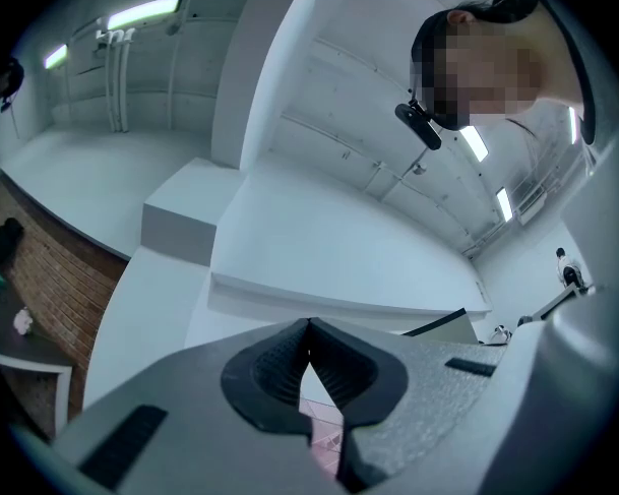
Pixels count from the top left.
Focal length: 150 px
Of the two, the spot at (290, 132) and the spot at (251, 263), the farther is the spot at (290, 132).
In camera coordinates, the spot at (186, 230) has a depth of 59 centimetres.
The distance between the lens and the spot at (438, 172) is 188 centimetres.
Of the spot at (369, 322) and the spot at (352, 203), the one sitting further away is the spot at (352, 203).
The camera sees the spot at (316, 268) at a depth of 96 centimetres.
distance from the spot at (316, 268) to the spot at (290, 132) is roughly 160 centimetres
